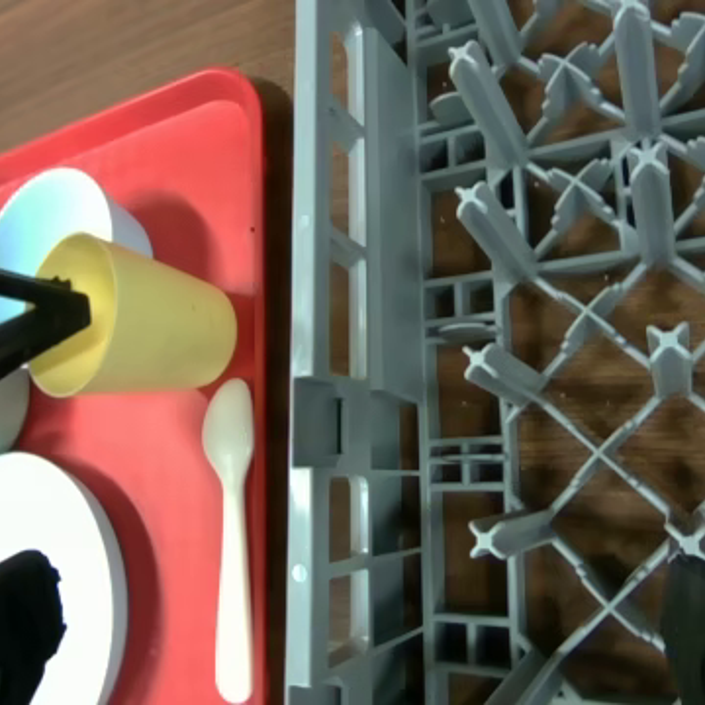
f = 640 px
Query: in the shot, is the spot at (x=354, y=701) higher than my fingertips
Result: no
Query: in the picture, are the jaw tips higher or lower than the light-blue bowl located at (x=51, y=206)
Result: lower
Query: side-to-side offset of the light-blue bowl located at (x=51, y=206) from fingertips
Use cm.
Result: left by 19.5 centimeters
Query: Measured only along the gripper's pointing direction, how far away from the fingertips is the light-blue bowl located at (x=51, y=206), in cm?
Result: 32.8 centimeters
